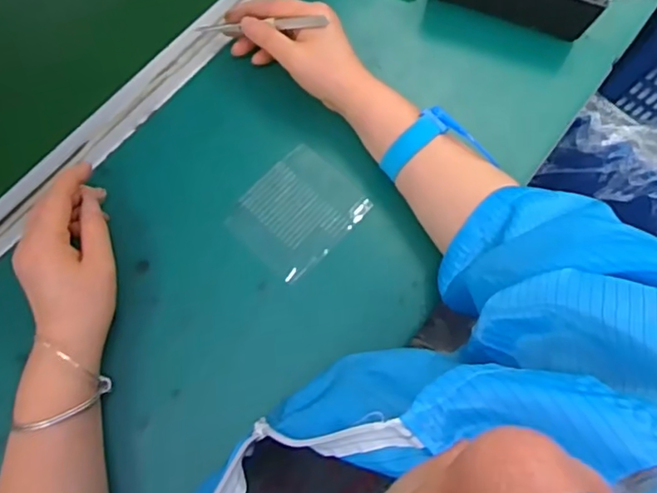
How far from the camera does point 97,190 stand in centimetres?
47.3

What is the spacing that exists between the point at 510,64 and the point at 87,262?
0.44 metres

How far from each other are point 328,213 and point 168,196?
0.14m

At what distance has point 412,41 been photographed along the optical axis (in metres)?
0.57

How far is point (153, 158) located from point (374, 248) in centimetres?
20.6

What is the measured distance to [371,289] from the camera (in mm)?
502

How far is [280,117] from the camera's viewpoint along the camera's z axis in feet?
1.75

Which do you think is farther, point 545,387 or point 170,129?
point 170,129

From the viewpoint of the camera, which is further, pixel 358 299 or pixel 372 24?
pixel 372 24

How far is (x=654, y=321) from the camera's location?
246mm

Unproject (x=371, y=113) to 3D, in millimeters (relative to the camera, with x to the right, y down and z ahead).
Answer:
(36, -112, 493)

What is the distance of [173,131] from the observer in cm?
51.7

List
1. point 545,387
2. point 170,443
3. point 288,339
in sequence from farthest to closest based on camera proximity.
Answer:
point 288,339, point 170,443, point 545,387

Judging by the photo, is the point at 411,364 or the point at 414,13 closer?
the point at 411,364

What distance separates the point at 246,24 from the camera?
507mm

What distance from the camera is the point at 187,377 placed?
464 mm

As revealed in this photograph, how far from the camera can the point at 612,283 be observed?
0.27 metres

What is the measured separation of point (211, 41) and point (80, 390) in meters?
0.33

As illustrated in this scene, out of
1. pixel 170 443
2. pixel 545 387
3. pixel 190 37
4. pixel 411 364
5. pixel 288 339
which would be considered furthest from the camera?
pixel 190 37

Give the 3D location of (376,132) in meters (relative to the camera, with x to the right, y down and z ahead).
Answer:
(0.041, -0.096, 0.497)

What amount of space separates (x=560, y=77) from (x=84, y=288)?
485 millimetres

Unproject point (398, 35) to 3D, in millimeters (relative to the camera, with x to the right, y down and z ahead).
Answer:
(68, -205, 570)
